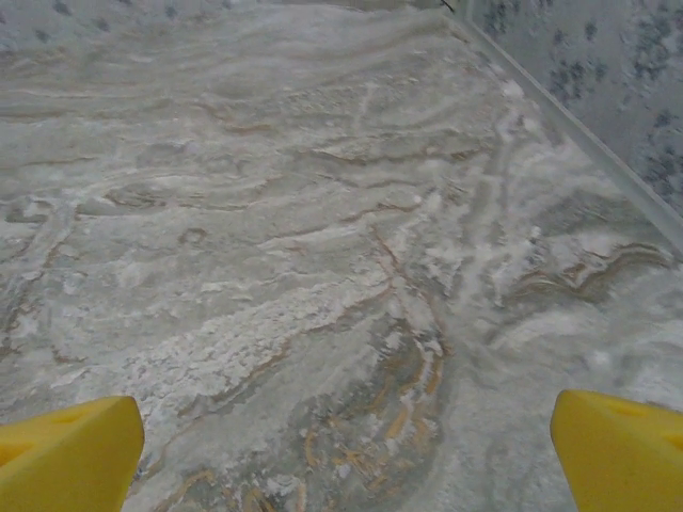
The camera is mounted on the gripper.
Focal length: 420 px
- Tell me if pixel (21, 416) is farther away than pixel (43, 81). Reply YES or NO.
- NO
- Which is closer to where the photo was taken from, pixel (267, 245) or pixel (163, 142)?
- Pixel (267, 245)
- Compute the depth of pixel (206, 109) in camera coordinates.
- 29.2 cm
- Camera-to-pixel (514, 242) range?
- 21.2 cm
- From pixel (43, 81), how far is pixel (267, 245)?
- 26.1 cm
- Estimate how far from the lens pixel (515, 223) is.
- 21.9 cm
